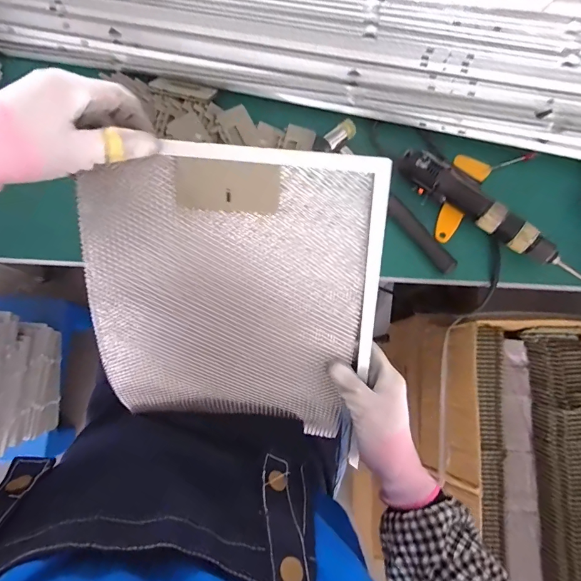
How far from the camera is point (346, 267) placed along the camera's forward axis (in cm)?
34.7

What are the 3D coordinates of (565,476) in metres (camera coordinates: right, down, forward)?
(0.445, 0.302, 0.617)

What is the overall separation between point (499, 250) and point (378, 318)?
653 mm

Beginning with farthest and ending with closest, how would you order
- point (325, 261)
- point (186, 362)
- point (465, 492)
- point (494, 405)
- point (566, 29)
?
point (494, 405) > point (465, 492) > point (566, 29) > point (186, 362) > point (325, 261)

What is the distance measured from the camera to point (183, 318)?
37.6 cm

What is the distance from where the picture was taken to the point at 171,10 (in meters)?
0.53

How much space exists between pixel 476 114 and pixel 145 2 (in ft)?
1.57

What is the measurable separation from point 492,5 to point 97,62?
20.93 inches

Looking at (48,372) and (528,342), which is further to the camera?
(48,372)

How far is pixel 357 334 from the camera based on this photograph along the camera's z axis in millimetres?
372

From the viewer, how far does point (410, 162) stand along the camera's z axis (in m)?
0.49

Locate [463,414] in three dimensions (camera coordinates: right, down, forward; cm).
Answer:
(26.5, 19.0, 58.3)

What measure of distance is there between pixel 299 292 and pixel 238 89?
13.50 inches

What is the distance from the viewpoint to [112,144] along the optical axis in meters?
0.28

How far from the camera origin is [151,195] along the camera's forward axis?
0.32 meters

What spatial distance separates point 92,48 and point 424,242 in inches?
21.13

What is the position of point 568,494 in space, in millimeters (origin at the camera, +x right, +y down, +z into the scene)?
(445, 327, 609)

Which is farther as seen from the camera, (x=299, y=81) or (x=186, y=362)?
(x=299, y=81)

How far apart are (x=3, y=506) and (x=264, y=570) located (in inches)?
6.78

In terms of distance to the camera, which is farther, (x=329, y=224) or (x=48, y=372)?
(x=48, y=372)

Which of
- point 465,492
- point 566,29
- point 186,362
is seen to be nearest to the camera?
point 186,362

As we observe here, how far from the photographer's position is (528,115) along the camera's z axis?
0.50m

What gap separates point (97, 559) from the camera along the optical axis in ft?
0.71
